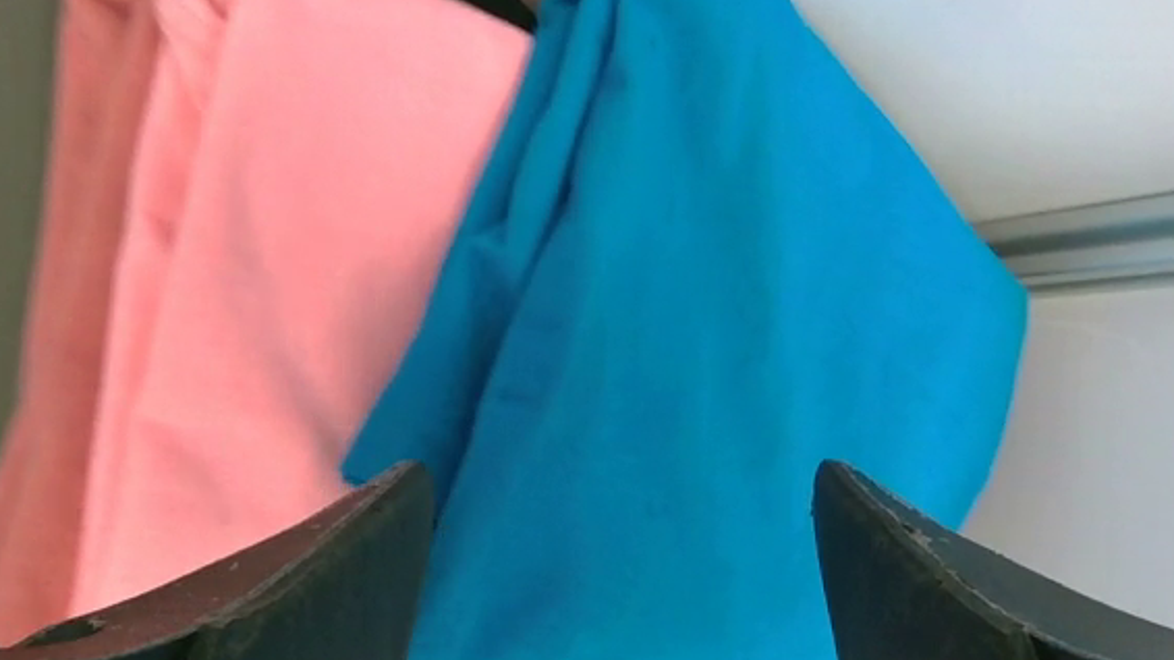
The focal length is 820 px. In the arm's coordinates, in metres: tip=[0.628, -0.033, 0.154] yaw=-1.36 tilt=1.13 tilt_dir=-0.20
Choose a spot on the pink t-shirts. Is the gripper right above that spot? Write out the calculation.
Pink t-shirts: at (227, 277)
Where the gripper would land: (507, 471)
Error right in the picture: about -0.053 m
Error up in the picture: about 0.040 m
Picture right, in the arm's axes = (cos(yaw), sin(yaw)) = (cos(-1.36), sin(-1.36)) = (0.209, -0.978)
Picture up, in the arm's axes = (-sin(yaw), cos(yaw)) = (0.978, 0.209)
Move = error right * picture right + error up * picture up = -0.053 * (0.209, -0.978) + 0.040 * (0.978, 0.209) = (0.028, 0.060) m
New position = tip + move = (0.628, -0.033) + (0.028, 0.060) = (0.656, 0.027) m
Distance to move = sqrt(0.028^2 + 0.060^2) = 0.066 m
Lined up (within 0.02 m)? 0.066 >= 0.02, so no
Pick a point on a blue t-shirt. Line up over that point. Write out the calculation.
Blue t-shirt: at (704, 380)
Where the gripper would land: (507, 471)
Error right in the picture: about 0.055 m
Error up in the picture: about 0.024 m
Picture right, in the arm's axes = (cos(yaw), sin(yaw)) = (cos(-1.36), sin(-1.36)) = (0.209, -0.978)
Picture up, in the arm's axes = (-sin(yaw), cos(yaw)) = (0.978, 0.209)
Move = error right * picture right + error up * picture up = 0.055 * (0.209, -0.978) + 0.024 * (0.978, 0.209) = (0.035, -0.049) m
New position = tip + move = (0.628, -0.033) + (0.035, -0.049) = (0.663, -0.082) m
Distance to move = sqrt(0.035^2 + (-0.049)^2) = 0.060 m
Already lined up (within 0.02 m)? 0.060 >= 0.02, so no
